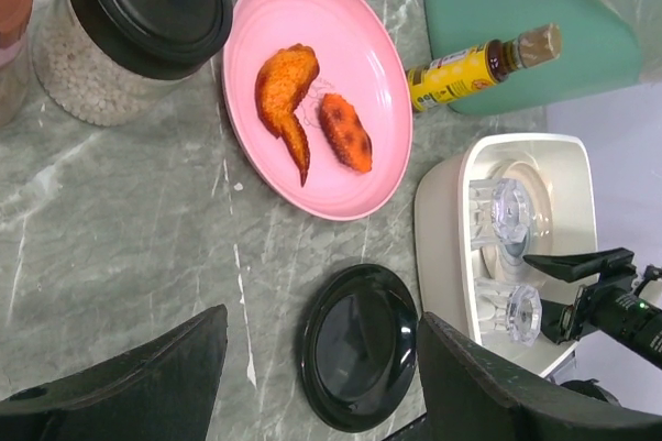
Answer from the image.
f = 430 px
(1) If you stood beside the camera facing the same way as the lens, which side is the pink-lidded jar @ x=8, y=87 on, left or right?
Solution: left
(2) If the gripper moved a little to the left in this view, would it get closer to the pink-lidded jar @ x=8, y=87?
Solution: yes
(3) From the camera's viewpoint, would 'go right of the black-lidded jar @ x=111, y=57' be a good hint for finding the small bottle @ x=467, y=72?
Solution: yes
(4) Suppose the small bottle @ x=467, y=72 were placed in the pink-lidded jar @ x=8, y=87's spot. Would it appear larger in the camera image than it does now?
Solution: yes
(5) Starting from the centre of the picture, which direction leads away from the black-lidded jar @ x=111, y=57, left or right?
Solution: right
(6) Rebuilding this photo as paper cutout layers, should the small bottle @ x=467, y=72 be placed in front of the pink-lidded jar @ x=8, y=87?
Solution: no
